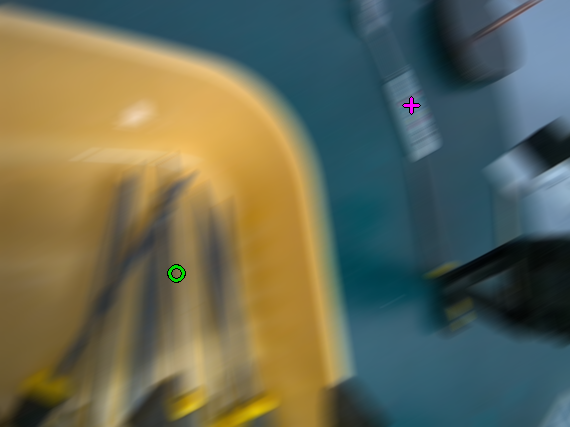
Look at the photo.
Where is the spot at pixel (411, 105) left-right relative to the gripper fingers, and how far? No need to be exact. For the spot at pixel (411, 105): 0.16 m to the right.
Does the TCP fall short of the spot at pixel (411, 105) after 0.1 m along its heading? Yes.
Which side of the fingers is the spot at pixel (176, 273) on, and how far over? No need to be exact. Best guess: 0.04 m to the left.
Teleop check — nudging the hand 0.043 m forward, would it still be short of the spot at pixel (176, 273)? Yes.
